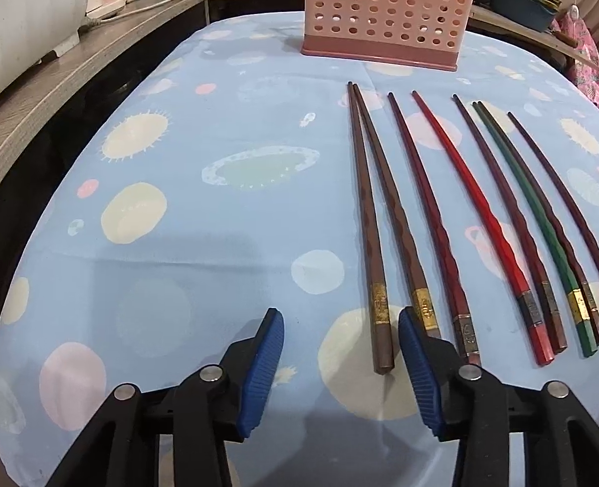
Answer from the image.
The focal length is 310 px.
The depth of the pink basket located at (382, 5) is 0.24 meters.
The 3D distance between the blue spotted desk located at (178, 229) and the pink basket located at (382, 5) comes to 0.29 meters.
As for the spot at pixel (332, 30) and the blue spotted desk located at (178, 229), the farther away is the spot at pixel (332, 30).
